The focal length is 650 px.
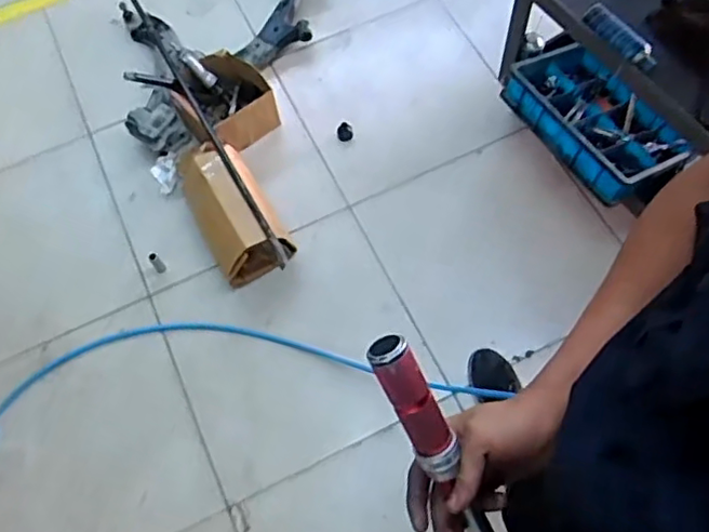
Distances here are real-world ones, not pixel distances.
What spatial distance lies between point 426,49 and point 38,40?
1.310 metres

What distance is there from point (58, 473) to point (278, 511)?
0.559 metres

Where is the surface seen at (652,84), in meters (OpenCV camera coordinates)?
(0.633, -0.385, 1.380)

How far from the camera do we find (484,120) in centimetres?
203.6

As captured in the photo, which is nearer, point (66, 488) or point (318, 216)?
point (66, 488)

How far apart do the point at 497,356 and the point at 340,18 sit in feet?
4.156

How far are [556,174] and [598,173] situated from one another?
0.480 ft

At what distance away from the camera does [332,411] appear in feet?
5.192

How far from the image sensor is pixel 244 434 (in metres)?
1.576

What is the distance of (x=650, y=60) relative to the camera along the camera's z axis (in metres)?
1.424

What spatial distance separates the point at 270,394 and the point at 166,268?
18.60 inches

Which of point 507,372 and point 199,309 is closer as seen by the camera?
point 507,372

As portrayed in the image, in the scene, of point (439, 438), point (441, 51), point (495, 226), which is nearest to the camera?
point (439, 438)

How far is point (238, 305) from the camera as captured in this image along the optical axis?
1732mm

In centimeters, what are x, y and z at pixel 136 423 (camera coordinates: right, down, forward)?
(-54.1, 39.1, 162.5)

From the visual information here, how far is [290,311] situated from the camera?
1.716m

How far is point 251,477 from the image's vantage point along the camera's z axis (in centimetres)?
153.9

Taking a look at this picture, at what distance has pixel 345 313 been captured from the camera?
67.24 inches

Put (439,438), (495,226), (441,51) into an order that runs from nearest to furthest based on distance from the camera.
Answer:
(439,438) < (495,226) < (441,51)

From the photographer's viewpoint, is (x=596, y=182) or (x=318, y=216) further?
(x=318, y=216)

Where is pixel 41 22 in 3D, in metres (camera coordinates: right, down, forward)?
(-1.057, -0.823, 2.201)

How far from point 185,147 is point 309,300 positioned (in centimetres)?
63.0

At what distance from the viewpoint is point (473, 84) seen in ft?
6.832
